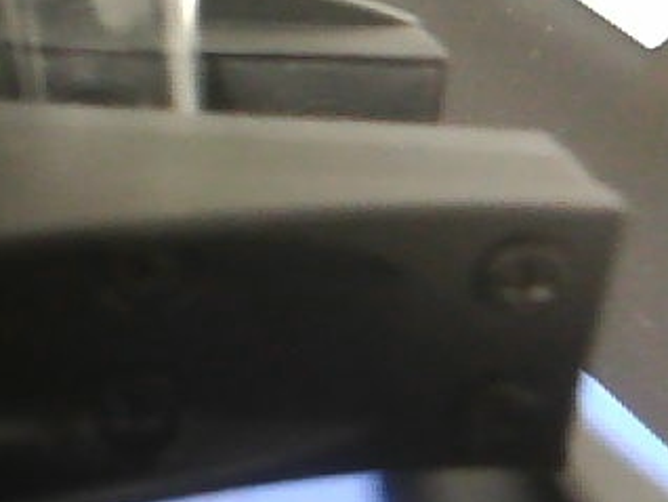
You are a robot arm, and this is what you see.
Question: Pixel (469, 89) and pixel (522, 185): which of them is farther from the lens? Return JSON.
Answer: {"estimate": "pixel (469, 89)"}

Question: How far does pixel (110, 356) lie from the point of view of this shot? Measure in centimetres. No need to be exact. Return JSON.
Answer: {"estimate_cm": 7}

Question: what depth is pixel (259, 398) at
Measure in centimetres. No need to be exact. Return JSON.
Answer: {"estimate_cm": 7}

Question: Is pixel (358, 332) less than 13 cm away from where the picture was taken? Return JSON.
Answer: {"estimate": true}

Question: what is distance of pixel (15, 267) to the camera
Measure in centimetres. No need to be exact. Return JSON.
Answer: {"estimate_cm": 6}

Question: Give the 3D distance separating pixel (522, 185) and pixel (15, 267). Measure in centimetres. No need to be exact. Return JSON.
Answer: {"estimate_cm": 3}

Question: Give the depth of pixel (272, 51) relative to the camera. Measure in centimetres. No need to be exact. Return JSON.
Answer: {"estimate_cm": 10}

